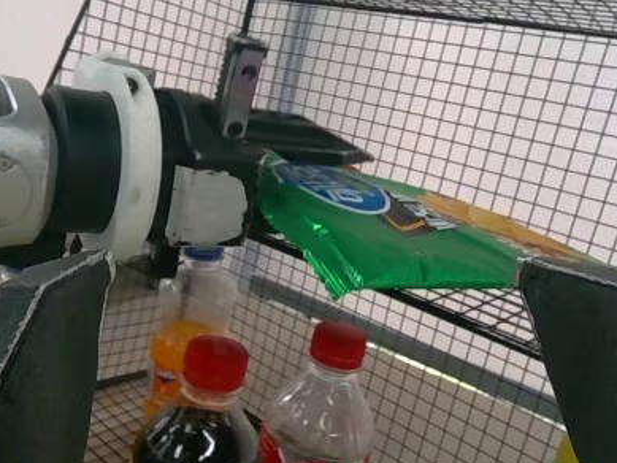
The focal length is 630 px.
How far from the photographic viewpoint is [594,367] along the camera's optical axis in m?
0.086

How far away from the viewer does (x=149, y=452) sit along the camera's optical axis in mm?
284

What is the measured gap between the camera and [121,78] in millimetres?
196

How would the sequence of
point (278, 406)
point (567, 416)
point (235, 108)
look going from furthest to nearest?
point (278, 406), point (235, 108), point (567, 416)

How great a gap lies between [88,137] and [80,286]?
0.114 metres

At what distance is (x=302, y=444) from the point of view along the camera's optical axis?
1.072ft

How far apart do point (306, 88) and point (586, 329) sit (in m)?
0.751

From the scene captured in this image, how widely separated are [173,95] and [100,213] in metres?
0.048

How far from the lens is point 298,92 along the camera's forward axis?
0.823m

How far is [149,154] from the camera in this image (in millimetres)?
194

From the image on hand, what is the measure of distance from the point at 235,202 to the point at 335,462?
0.173 meters

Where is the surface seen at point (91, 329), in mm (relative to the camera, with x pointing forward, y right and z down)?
(90, -32, 14)

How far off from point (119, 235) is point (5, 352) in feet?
0.430

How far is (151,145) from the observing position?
19.4 centimetres

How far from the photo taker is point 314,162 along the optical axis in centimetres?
26.8

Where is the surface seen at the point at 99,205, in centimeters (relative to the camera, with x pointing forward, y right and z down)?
(19.2, -6.5, -0.8)

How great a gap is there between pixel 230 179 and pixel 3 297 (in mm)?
141

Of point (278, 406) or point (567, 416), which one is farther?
point (278, 406)

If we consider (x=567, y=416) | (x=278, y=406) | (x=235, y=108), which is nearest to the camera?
(x=567, y=416)

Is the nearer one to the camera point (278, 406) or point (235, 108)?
point (235, 108)

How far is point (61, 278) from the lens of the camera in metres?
0.081

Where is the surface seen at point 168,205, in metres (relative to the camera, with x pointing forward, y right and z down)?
(0.206, -0.046, -0.009)
